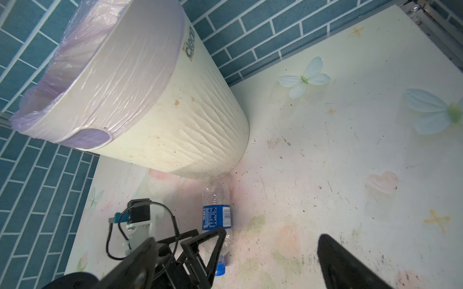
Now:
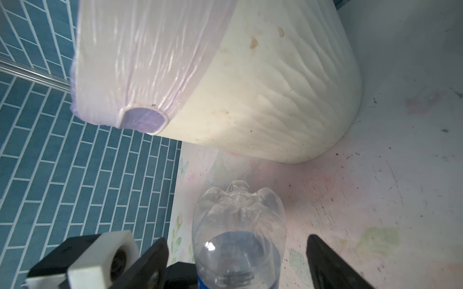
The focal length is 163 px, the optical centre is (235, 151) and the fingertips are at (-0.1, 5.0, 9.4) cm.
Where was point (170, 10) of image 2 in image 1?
[131, 82]
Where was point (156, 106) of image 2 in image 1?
[107, 129]
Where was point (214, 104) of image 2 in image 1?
[149, 131]
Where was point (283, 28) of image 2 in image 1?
[193, 97]
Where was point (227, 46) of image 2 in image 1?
[161, 102]
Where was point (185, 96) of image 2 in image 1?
[130, 125]
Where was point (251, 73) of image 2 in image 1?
[175, 116]
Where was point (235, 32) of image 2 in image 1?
[166, 96]
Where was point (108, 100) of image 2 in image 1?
[70, 121]
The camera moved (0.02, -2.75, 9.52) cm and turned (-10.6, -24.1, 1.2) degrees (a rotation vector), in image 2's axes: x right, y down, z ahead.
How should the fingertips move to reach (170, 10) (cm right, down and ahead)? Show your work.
In image 1: (131, 82)
Lens distortion: small
Without the rotation = (131, 82) rotated by (10.6, 24.1, -1.2) degrees = (204, 59)
Parallax in y = 59 − 10 = 49 px
Pixels from centre = 59 − 151 = -92 px
Depth = (focal length × move down − pixels from centre × move ahead) / parallax = (163 × (-2.75) − (-92) × 9.52) / 49 = (-448.25 − (-875.84)) / 49 = 427.59 / 49 = 8.7 cm
Right of the camera ≈ -3.5 cm
Down from the camera ≈ -7.1 cm
Offset = (right, down, depth) − fingertips = (-3.5, -7.1, 8.7) − (-0.1, 5.0, 9.4) = (-3.4, -12.1, -0.7) cm
Between the fingers? no
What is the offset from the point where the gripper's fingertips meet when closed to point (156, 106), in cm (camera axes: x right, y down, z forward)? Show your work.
In image 1: (107, 129)
Lens distortion: small
Without the rotation = (107, 129) rotated by (10.6, 24.1, -1.2) degrees = (191, 106)
Parallax in x = 191 − 156 = 35 px
Pixels from centre = 191 − 235 = -44 px
Depth = (focal length × move right − pixels from centre × move ahead) / parallax = (163 × 0.02 − (-44) × 9.52) / 35 = (3.26 − (-418.88)) / 35 = 422.14 / 35 = 12.1 cm
Right of the camera ≈ -5.9 cm
Down from the camera ≈ -3.1 cm
Offset = (right, down, depth) − fingertips = (-5.9, -3.1, 12.1) − (-0.1, 5.0, 9.4) = (-5.8, -8.1, 2.7) cm
Between the fingers? no
